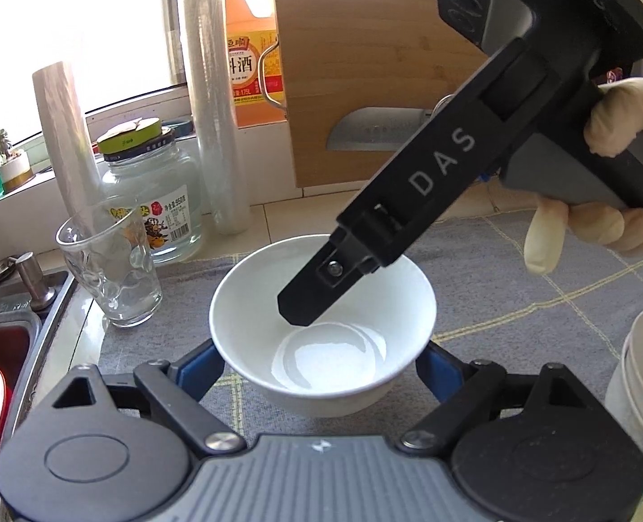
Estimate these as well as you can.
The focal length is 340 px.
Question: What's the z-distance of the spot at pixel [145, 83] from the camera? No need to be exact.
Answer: 43 centimeters

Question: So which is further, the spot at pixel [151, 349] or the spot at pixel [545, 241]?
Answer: the spot at pixel [151, 349]

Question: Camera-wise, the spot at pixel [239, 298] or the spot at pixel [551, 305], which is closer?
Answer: the spot at pixel [239, 298]

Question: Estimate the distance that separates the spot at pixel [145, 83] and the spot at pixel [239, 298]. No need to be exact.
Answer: 47 centimeters

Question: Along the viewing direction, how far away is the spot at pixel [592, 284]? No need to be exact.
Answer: 27 centimeters

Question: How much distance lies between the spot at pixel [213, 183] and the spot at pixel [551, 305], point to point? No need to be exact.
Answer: 37 centimeters

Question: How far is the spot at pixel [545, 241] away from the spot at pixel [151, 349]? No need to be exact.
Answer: 27 centimeters

